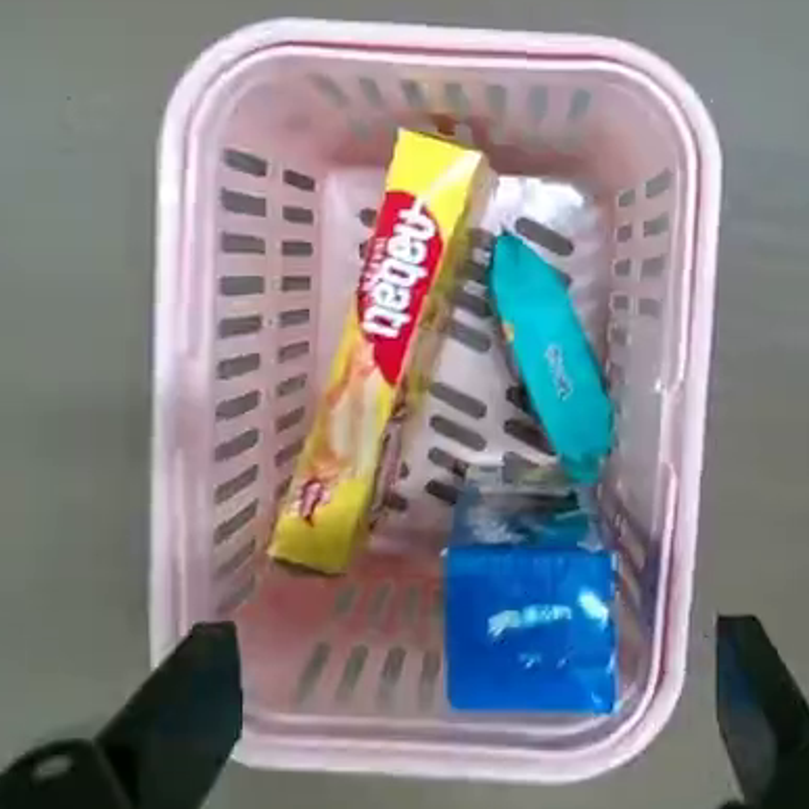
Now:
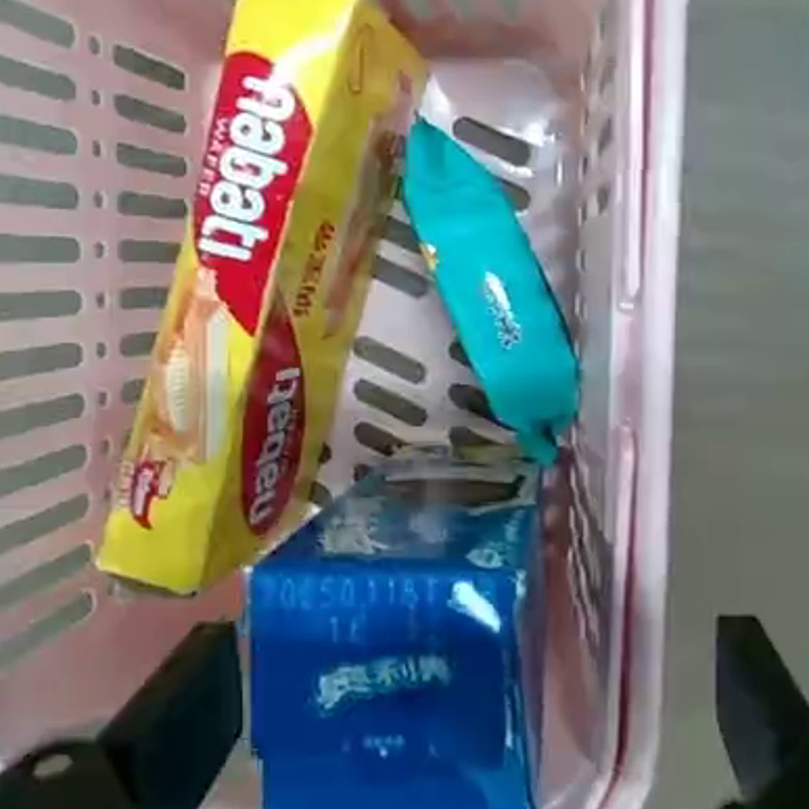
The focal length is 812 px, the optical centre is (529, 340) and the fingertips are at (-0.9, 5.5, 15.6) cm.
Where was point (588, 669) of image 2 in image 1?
[630, 625]
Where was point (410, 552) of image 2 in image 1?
[541, 542]
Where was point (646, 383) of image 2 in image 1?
[686, 436]
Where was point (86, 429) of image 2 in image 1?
[260, 452]
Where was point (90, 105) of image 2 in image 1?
[272, 216]
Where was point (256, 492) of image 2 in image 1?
[375, 500]
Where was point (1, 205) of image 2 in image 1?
[230, 297]
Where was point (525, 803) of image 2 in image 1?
[614, 696]
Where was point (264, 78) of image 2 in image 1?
[412, 210]
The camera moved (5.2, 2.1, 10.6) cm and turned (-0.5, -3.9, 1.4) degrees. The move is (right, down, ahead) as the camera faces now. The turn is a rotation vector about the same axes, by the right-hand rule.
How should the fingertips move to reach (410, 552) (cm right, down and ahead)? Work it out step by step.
Same point in image 1: (541, 542)
Lens distortion: small
Without the rotation = (541, 542) rotated by (0.5, 3.9, -1.4) degrees = (601, 534)
Parallax in x = 601 - 410 = 191 px
Pixels from centre = 601 - 529 = 72 px
Depth = (focal length * move right - pixels from centre * move ahead) / parallax = (812 * 5.2 - 72 * 10.6) / 191 = (4222.4 - 763.2) / 191 = 3459.2 / 191 = 18.1 cm
Right of the camera = (x - centre x) * depth / focal length = (410 - 529) * 18.1 / 812 = -2.7 cm
Down from the camera = (y - centre y) * depth / focal length = (552 - 340) * 18.1 / 812 = 4.7 cm
Offset = (right, down, depth) - fingertips = (-2.7, 4.7, 18.1) - (-0.9, 5.5, 15.6) = (-1.8, -0.8, 2.5) cm
Would the fingertips close on that exact spot? no
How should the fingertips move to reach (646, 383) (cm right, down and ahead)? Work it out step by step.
Same point in image 1: (686, 436)
Lens distortion: small
Without the rotation = (686, 436) rotated by (0.5, 3.9, -1.4) degrees = (746, 426)
Parallax in x = 746 - 646 = 100 px
Pixels from centre = 746 - 529 = 217 px
Depth = (focal length * move right - pixels from centre * move ahead) / parallax = (812 * 5.2 - 217 * 10.6) / 100 = (4222.4 - 2300.2) / 100 = 1922.2 / 100 = 19.2 cm
Right of the camera = (x - centre x) * depth / focal length = (646 - 529) * 19.2 / 812 = 2.8 cm
Down from the camera = (y - centre y) * depth / focal length = (383 - 340) * 19.2 / 812 = 1.0 cm
Offset = (right, down, depth) - fingertips = (2.8, 1.0, 19.2) - (-0.9, 5.5, 15.6) = (3.7, -4.5, 3.6) cm
Would the fingertips close on that exact spot? no
